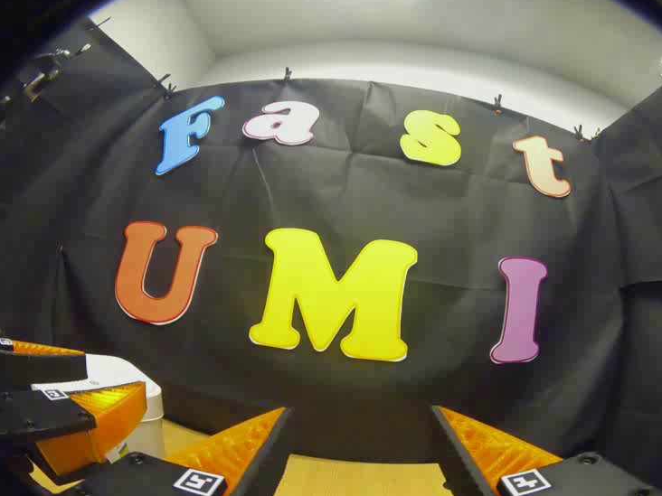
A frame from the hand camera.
Which is closer: the surface at (x=322, y=100), the surface at (x=187, y=307)?
Answer:
surface at (x=187, y=307)
At what distance from the camera does the surface at (x=529, y=343) appear? Report lengths in millimetres. Number only.
Answer:
593
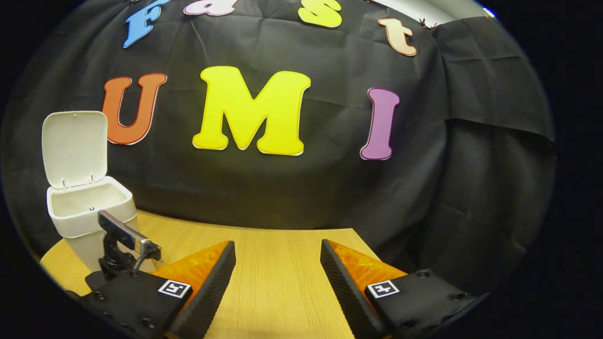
Which is closer: the surface at (x=382, y=97), the surface at (x=176, y=66)?
Answer:
surface at (x=176, y=66)
At what distance from the camera does the surface at (x=290, y=79) appear? Report lengths in millimetres. Number only.
Answer:
571
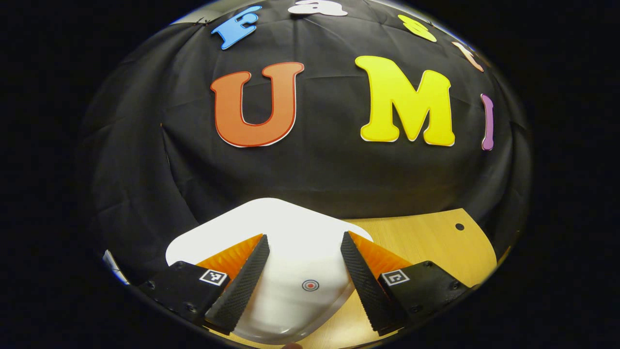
Which is closer: the surface at (x=262, y=122), the surface at (x=265, y=179)?
Answer:
surface at (x=262, y=122)
At what distance from the camera does the surface at (x=364, y=157) appear? Report lengths in millimetres. Number only.
Answer:
390
